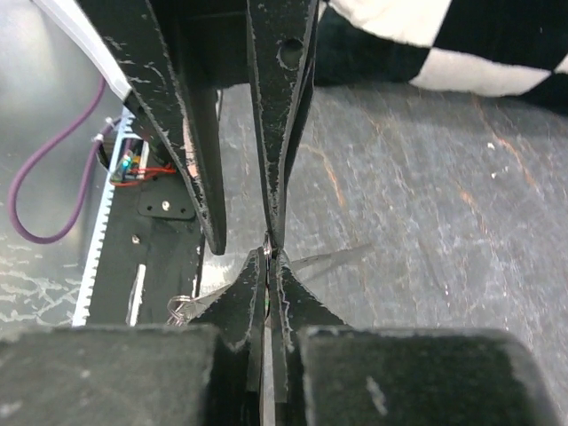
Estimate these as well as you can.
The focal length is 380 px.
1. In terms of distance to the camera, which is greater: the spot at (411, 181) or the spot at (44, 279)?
Between the spot at (411, 181) and the spot at (44, 279), the one lying at greater depth is the spot at (411, 181).
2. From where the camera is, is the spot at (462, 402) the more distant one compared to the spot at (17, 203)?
nope
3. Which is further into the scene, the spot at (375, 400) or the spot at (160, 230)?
Of the spot at (375, 400) and the spot at (160, 230), the one sitting further away is the spot at (160, 230).
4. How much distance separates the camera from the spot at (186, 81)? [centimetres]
Along the camera's viewing axis, the spot at (186, 81) is 12 cm out.
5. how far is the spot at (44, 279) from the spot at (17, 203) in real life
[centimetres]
Going straight from the spot at (17, 203) to the spot at (44, 279) covers 10 cm.
